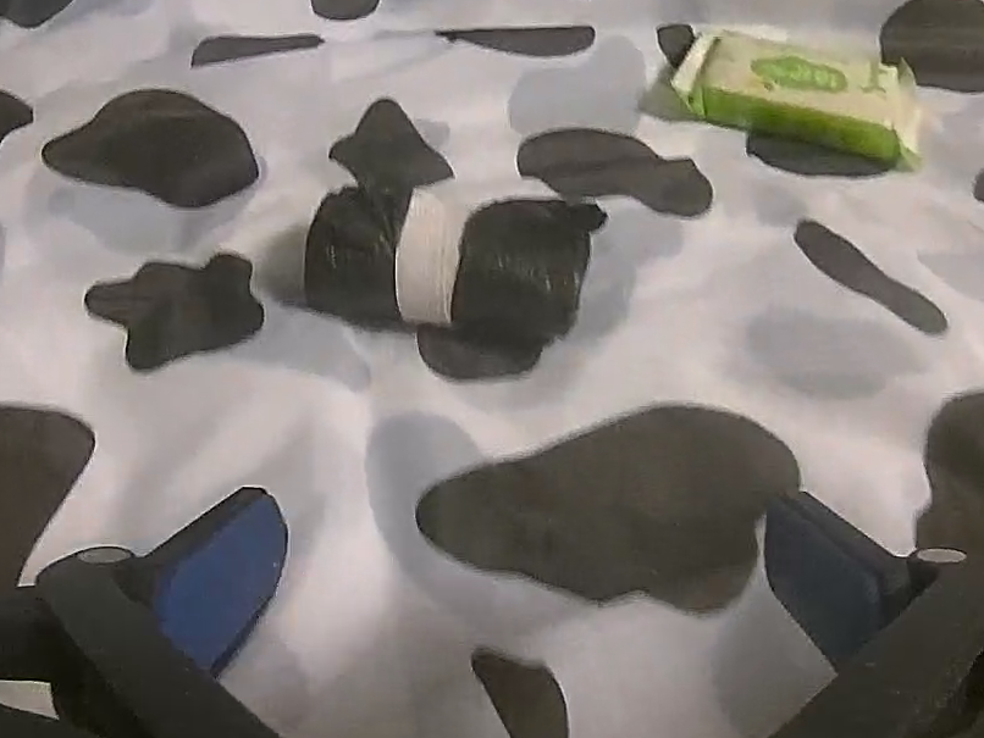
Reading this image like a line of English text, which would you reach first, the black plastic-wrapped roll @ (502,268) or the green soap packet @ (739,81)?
The black plastic-wrapped roll.
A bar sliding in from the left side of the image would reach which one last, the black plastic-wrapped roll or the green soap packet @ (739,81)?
The green soap packet.
